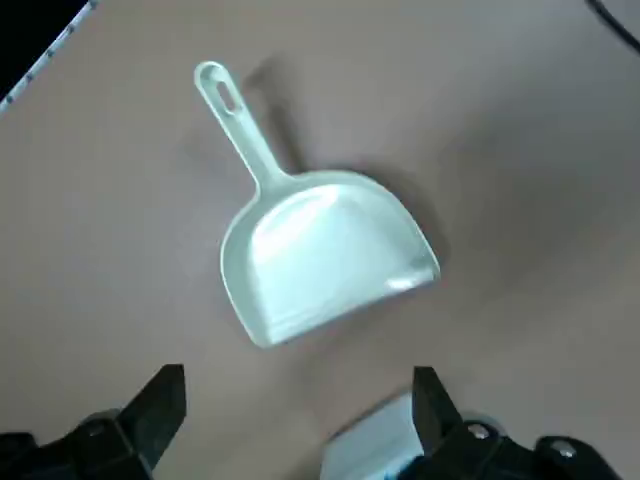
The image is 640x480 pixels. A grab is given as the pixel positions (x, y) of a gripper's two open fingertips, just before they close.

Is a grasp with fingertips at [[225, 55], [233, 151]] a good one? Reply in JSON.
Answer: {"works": true}

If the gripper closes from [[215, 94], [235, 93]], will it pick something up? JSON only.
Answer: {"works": false, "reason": "finger_hits_object"}

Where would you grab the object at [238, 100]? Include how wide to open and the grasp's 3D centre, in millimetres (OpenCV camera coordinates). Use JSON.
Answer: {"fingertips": [[210, 135], [266, 101]], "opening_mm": 67, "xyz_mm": [-84, -127, 388]}

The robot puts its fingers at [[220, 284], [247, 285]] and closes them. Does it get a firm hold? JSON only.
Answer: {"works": true}

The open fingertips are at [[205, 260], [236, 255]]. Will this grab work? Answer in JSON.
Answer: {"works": false, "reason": "slips"}

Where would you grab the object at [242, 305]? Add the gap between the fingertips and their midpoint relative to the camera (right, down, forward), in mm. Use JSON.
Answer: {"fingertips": [[220, 296], [253, 288]], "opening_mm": 44, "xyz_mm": [-104, 57, 475]}

